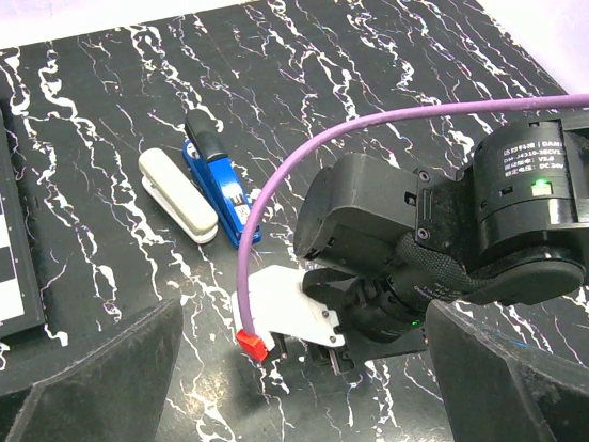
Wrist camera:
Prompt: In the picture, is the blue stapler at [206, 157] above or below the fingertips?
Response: Above.

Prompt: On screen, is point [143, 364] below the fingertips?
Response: Yes.

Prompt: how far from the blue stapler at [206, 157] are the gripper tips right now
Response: 33.0 cm.

